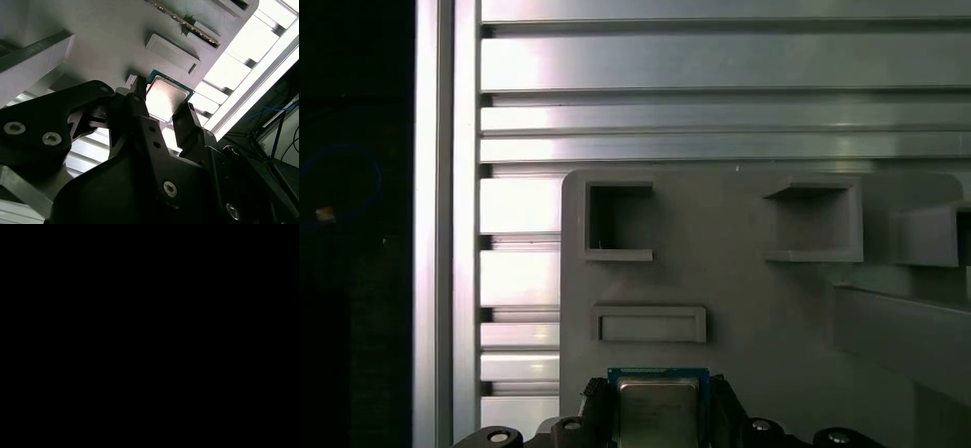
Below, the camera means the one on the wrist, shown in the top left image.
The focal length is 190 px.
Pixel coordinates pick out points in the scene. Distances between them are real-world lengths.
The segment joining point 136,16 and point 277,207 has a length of 18 cm.
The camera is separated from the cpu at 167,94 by 14 cm.
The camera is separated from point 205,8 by 17 cm.
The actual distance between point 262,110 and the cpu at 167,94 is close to 131 cm.
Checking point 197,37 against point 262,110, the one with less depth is point 197,37.
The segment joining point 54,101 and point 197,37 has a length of 13 cm.
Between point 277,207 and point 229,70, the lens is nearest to point 277,207.
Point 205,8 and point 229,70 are 7 cm apart.
